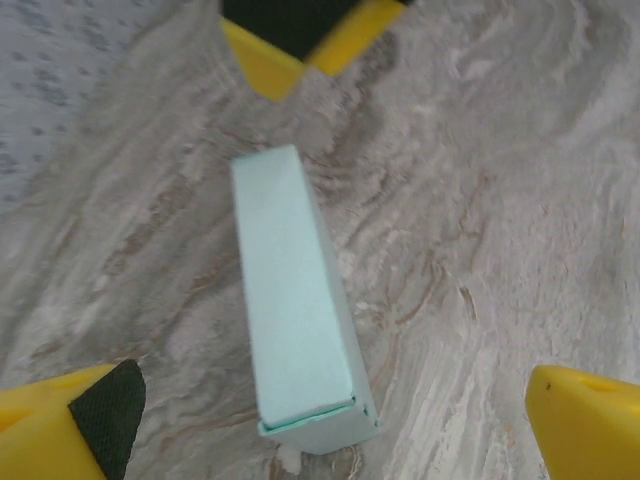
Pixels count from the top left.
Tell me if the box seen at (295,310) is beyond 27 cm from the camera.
no
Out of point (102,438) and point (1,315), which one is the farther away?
point (1,315)
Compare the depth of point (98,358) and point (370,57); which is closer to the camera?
point (98,358)
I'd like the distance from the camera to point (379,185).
33.0 cm
